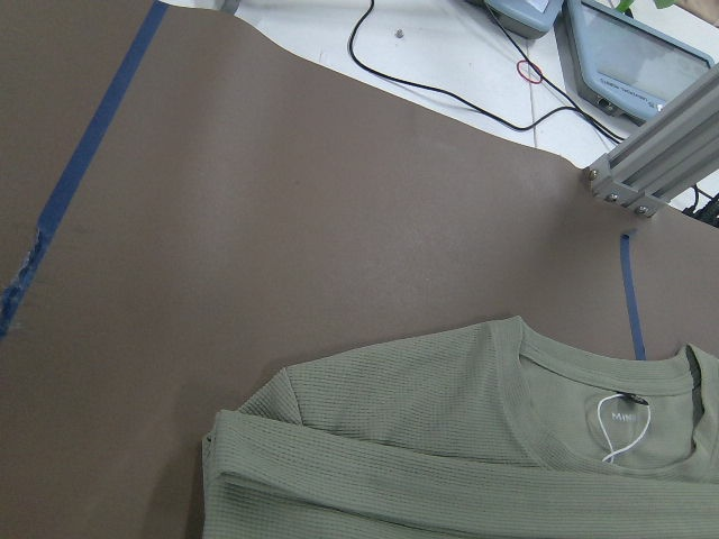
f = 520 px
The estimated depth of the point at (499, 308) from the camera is 35.8cm.
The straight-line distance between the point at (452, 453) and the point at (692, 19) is 111.0cm.
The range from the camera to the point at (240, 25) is 38.6cm.
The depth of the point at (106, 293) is 26.4cm.
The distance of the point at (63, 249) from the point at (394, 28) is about 50.6cm.
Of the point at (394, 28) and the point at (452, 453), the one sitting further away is the point at (394, 28).
